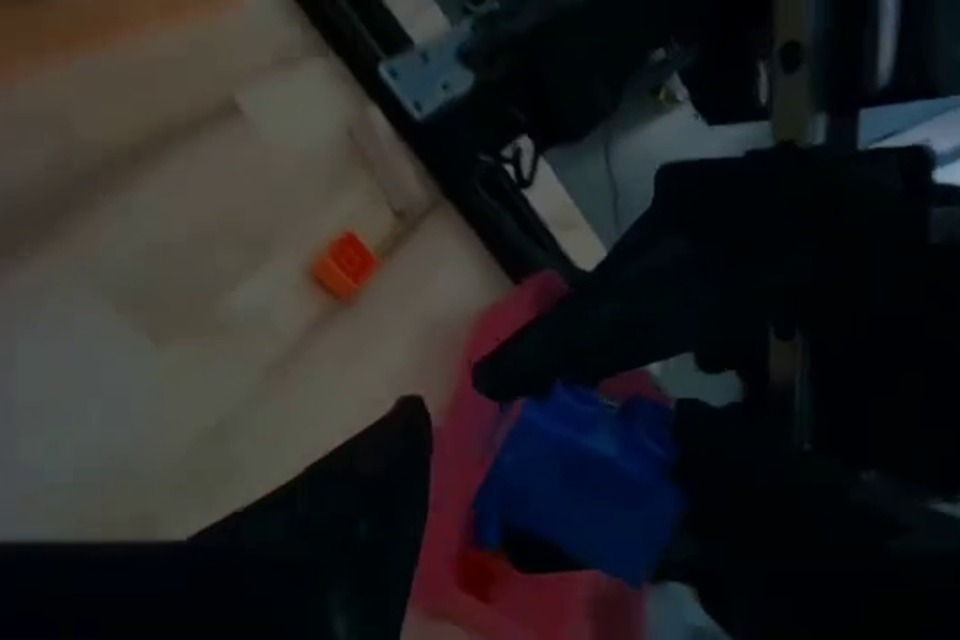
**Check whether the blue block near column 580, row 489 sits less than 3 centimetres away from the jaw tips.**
yep

